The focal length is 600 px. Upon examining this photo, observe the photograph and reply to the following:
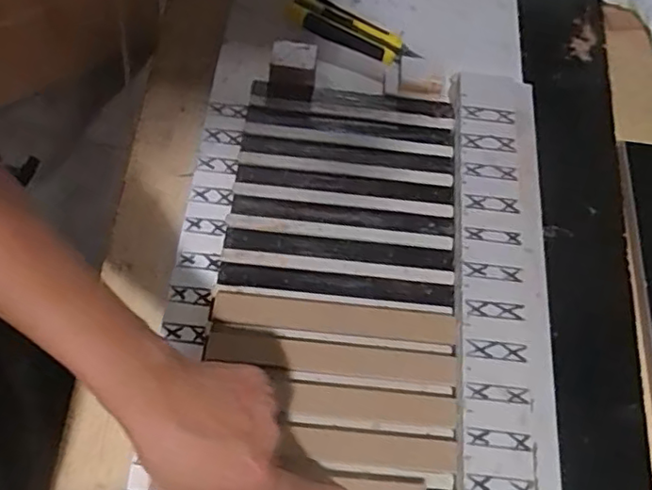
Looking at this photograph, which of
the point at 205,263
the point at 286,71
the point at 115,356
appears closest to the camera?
the point at 115,356

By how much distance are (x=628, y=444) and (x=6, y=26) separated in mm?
1456

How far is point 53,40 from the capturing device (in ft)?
4.545

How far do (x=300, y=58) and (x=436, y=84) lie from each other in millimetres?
126

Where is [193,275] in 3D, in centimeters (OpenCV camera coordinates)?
(-10.6, 2.5, 48.5)

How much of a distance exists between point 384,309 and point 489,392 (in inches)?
3.87

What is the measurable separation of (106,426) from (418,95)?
15.17 inches

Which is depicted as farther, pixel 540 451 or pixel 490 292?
pixel 490 292

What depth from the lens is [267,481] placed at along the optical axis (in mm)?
340

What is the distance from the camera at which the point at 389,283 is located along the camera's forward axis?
18.75 inches

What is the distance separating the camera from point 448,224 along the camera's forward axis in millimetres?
504

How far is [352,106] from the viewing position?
1.804 feet

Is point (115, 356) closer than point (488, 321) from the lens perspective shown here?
Yes

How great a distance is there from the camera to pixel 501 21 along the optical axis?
629mm

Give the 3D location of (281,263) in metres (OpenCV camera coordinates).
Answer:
(-0.035, 0.015, 0.478)

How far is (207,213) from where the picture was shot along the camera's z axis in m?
0.512

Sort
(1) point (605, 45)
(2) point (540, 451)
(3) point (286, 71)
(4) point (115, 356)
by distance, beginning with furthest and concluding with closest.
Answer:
(1) point (605, 45), (3) point (286, 71), (2) point (540, 451), (4) point (115, 356)

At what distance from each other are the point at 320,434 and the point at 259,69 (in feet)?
1.142

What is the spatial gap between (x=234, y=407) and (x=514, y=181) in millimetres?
303

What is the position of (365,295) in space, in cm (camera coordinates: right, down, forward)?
(3.1, 4.0, 46.8)

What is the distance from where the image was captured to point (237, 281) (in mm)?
469

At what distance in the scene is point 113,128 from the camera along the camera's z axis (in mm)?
1451

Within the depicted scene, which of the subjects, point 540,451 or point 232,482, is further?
point 540,451
